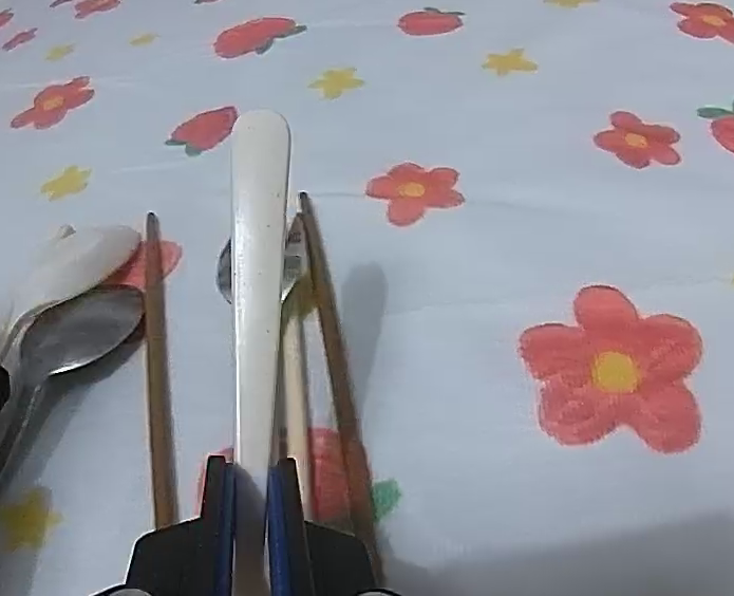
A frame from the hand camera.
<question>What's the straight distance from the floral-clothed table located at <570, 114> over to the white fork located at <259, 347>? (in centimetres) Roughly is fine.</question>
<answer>19 cm</answer>
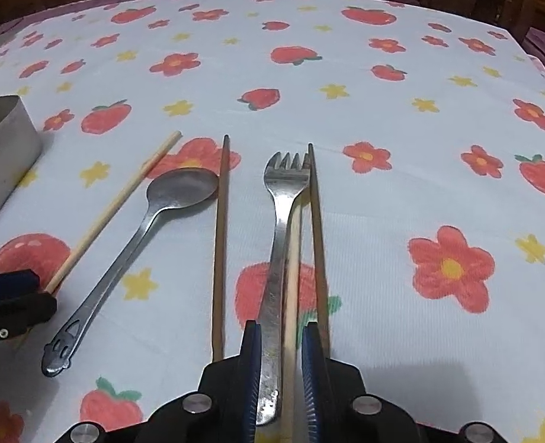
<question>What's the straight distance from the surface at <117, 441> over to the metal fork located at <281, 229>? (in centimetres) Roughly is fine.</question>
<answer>15 cm</answer>
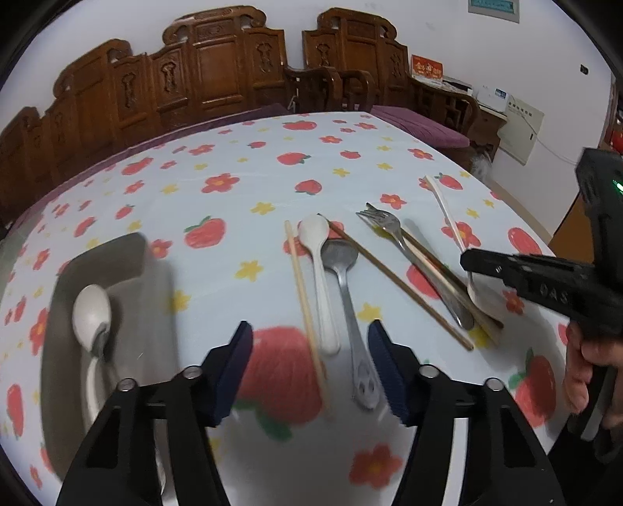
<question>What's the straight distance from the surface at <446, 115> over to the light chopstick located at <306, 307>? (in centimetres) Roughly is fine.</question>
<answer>140 cm</answer>
